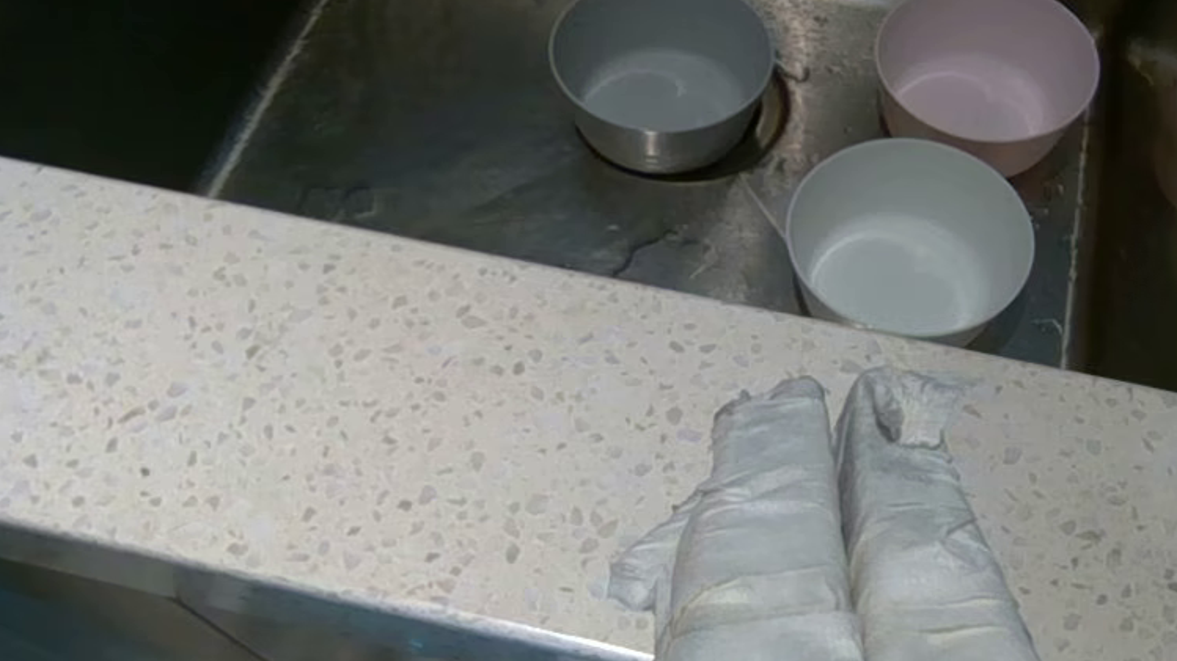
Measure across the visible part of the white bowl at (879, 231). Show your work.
Real span ≈ 12.6 cm
Endpoints: (788, 215), (1031, 259)
Span in the image = √((1031 - 788)² + (259 - 215)²) = 247 px
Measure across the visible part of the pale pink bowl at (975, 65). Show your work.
Real span ≈ 13.0 cm
Endpoints: (879, 31), (1087, 106)
Span in the image = √((1087 - 879)² + (106 - 31)²) = 221 px
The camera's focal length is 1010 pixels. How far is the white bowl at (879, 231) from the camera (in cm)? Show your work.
Depth = focal length × real span / span in the image = 1010 × 12.6 / 247 = 51.5 cm
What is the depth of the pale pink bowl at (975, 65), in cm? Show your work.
Depth = focal length × real span / span in the image = 1010 × 13.0 / 221 = 59.4 cm
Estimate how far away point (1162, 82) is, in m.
0.49
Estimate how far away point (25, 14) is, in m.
0.45
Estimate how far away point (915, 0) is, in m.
0.59
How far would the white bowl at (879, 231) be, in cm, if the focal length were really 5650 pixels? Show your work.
Depth = focal length × real span / span in the image = 5650 × 12.6 / 247 = 288.2 cm
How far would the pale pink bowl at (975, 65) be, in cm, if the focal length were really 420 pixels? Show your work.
Depth = focal length × real span / span in the image = 420 × 13.0 / 221 = 24.7 cm
